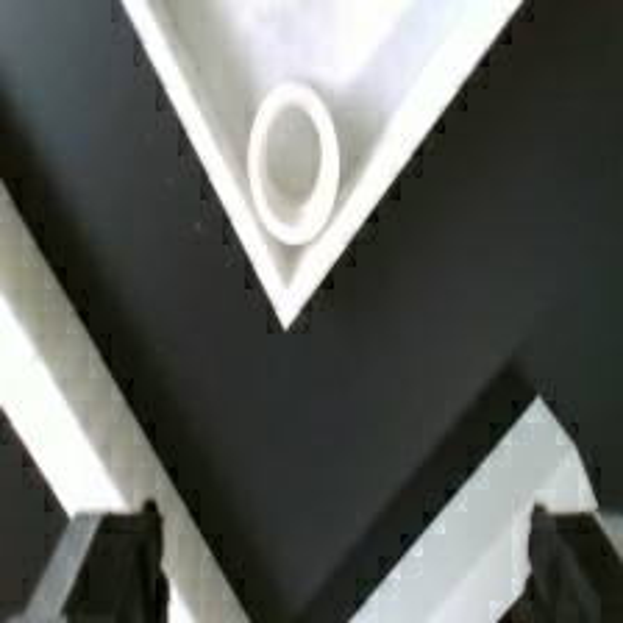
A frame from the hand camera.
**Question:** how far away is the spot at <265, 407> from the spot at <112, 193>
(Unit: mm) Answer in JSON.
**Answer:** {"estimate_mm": 82}

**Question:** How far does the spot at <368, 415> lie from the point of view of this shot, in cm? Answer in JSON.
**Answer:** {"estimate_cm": 20.4}

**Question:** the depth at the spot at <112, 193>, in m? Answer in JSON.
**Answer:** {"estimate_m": 0.181}

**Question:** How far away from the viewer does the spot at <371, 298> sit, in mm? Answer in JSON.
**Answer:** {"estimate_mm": 194}

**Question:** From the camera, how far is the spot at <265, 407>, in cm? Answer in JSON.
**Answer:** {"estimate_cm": 20.0}

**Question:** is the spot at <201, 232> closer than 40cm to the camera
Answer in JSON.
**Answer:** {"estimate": true}

